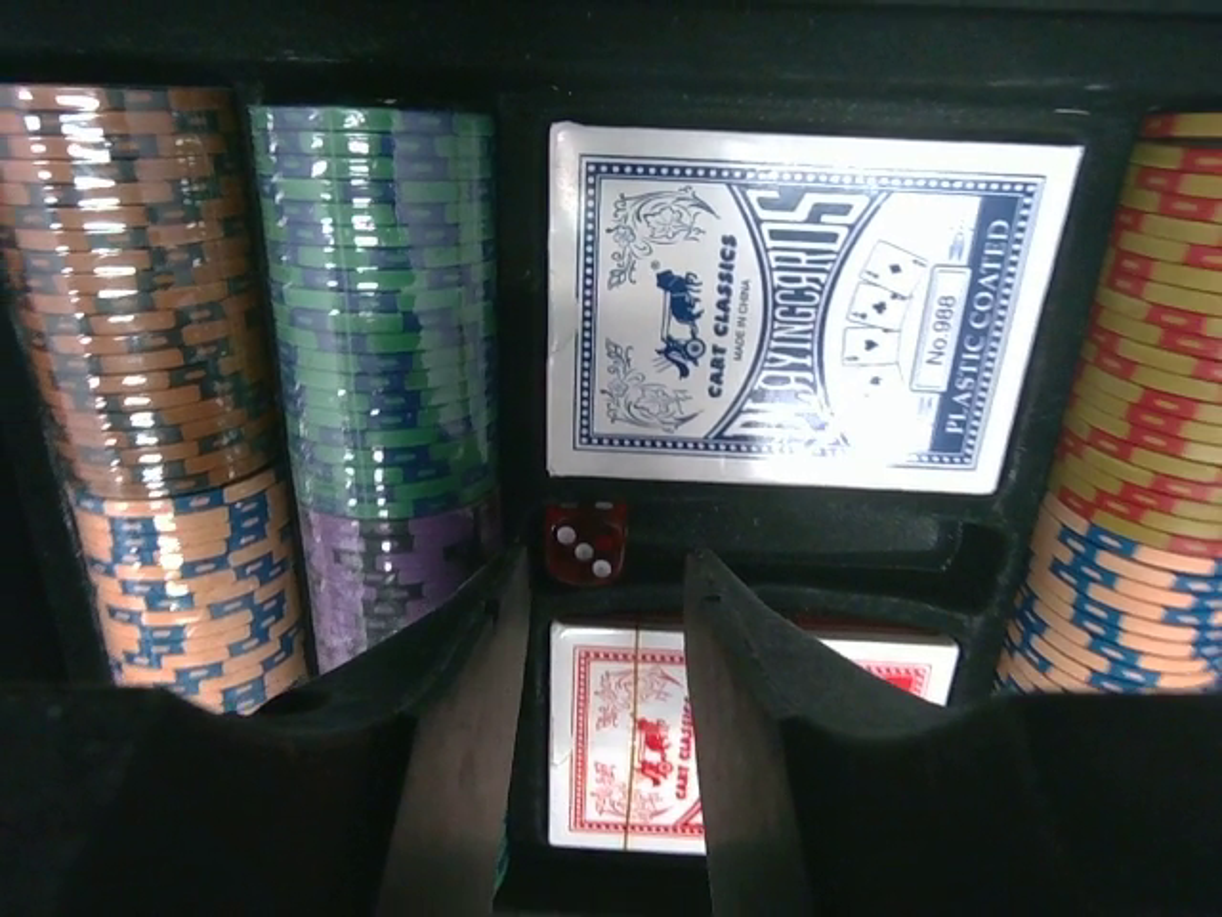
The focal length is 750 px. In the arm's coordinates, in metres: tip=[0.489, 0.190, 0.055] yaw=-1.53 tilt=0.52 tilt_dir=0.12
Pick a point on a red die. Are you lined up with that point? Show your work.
Red die: at (587, 541)
Where the gripper would land: (607, 544)
Offset right in the image ~ -0.004 m
Offset up in the image ~ 0.001 m
Image right, in the arm's axes = (cos(yaw), sin(yaw)) = (cos(-1.53), sin(-1.53)) = (0.041, -0.999)
Image up, in the arm's axes = (-sin(yaw), cos(yaw)) = (0.999, 0.041)
Move = offset right * image right + offset up * image up = -0.004 * (0.041, -0.999) + 0.001 * (0.999, 0.041) = (0.001, 0.004) m
Goal = tip + move = (0.489, 0.190) + (0.001, 0.004) = (0.490, 0.194) m
Length of the move = sqrt(0.001**2 + 0.004**2) = 0.004 m
Lined up (within 0.02 m)? 0.004 < 0.02, so yes
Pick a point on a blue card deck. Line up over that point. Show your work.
Blue card deck: at (802, 308)
Where the gripper would land: (607, 544)
Offset right in the image ~ 0.036 m
Offset up in the image ~ 0.051 m
Image right, in the arm's axes = (cos(yaw), sin(yaw)) = (cos(-1.53), sin(-1.53)) = (0.041, -0.999)
Image up, in the arm's axes = (-sin(yaw), cos(yaw)) = (0.999, 0.041)
Move = offset right * image right + offset up * image up = 0.036 * (0.041, -0.999) + 0.051 * (0.999, 0.041) = (0.052, -0.034) m
Goal = tip + move = (0.489, 0.190) + (0.052, -0.034) = (0.541, 0.156) m
Length of the move = sqrt(0.052**2 + (-0.034)**2) = 0.062 m
Already lined up (within 0.02 m)? 0.062 >= 0.02, so no
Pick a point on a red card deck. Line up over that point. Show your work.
Red card deck: at (621, 755)
Where the gripper would land: (607, 544)
Offset right in the image ~ 0.004 m
Offset up in the image ~ -0.055 m
Image right, in the arm's axes = (cos(yaw), sin(yaw)) = (cos(-1.53), sin(-1.53)) = (0.041, -0.999)
Image up, in the arm's axes = (-sin(yaw), cos(yaw)) = (0.999, 0.041)
Move = offset right * image right + offset up * image up = 0.004 * (0.041, -0.999) + (-0.055) * (0.999, 0.041) = (-0.055, -0.006) m
Goal = tip + move = (0.489, 0.190) + (-0.055, -0.006) = (0.434, 0.184) m
Length of the move = sqrt((-0.055)**2 + (-0.006)**2) = 0.055 m
Already lined up (within 0.02 m)? 0.055 >= 0.02, so no
